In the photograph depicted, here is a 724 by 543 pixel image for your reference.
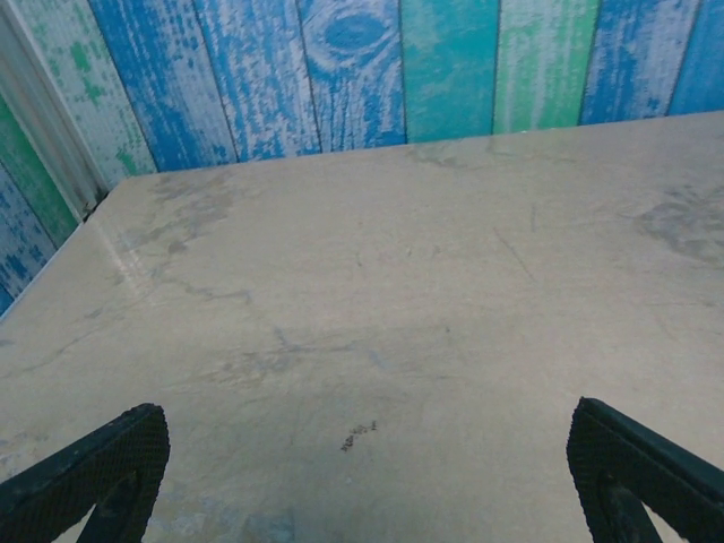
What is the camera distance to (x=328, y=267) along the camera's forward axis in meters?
0.324

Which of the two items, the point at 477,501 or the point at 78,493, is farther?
the point at 477,501

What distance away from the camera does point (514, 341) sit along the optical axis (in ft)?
0.832

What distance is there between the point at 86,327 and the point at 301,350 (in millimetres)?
158

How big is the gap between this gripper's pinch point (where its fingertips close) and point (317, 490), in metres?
0.125

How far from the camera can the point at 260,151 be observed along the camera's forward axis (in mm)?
495

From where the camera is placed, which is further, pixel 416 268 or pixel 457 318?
pixel 416 268

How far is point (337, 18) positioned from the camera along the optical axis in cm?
41.9

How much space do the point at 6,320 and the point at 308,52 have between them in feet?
1.138

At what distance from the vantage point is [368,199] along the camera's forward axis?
1.288ft

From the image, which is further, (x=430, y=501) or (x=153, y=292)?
(x=153, y=292)

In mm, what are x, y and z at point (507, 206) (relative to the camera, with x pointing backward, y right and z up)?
(-362, 118, 54)

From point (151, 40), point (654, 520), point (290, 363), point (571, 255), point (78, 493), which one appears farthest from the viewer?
point (151, 40)

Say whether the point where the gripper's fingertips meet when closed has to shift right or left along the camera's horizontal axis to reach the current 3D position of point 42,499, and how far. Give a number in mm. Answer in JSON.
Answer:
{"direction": "left", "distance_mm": 46}

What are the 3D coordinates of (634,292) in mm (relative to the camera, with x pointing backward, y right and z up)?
(-273, 168, -13)

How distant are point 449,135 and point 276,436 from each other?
382 mm

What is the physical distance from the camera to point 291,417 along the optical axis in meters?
0.230

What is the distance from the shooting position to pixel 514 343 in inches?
9.93

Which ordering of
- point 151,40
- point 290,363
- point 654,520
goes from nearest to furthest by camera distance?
point 654,520
point 290,363
point 151,40

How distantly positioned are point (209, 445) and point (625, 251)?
0.949ft

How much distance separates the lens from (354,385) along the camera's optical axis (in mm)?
242

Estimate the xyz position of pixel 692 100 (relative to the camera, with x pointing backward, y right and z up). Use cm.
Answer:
(-47.0, 35.4, 18.5)

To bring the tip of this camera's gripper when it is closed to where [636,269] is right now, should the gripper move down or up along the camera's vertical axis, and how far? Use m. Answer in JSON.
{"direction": "up", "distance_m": 0.035}

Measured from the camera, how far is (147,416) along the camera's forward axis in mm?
89

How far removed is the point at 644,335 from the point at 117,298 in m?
0.349

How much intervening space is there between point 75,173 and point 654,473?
22.38 inches

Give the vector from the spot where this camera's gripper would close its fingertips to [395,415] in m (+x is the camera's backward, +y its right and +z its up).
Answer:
(-0.129, 0.015, -0.040)
